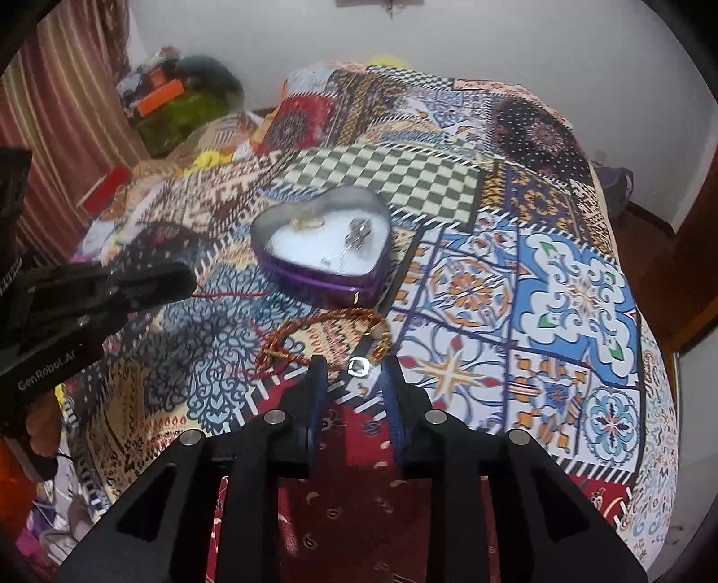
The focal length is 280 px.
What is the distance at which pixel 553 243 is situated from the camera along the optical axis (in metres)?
0.20

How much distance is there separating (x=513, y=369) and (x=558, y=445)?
0.183 feet

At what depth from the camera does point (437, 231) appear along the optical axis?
0.22 m

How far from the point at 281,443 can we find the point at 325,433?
0.05 meters

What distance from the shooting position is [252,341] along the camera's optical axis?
6.19 inches

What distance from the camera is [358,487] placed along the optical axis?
9.1 cm

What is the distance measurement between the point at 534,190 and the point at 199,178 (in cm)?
41.4

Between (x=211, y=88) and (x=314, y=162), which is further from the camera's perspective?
(x=211, y=88)

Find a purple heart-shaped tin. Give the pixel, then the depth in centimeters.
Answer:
[314, 278], 15.6 centimeters

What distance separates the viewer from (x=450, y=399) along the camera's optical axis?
126 millimetres

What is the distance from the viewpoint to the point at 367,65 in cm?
59.0

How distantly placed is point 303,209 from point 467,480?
0.20m

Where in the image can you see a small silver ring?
(359, 366)

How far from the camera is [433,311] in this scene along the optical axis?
17.1 centimetres

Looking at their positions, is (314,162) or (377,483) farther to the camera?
(314,162)

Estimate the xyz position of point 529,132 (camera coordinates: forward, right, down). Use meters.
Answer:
(0.430, 0.390, -0.357)

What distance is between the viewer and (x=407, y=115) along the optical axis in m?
0.45

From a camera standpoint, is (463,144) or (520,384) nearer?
(520,384)

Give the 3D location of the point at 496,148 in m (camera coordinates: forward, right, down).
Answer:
(0.432, 0.287, -0.290)

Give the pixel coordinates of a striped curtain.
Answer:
(54,112)

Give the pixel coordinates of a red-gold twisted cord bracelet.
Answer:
(332, 334)
